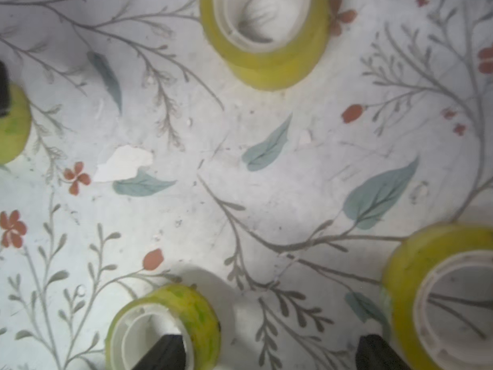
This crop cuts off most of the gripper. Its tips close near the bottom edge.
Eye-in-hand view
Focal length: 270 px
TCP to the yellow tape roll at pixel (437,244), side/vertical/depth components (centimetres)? right: 5.0 / up: 4.0 / forward: 0.5
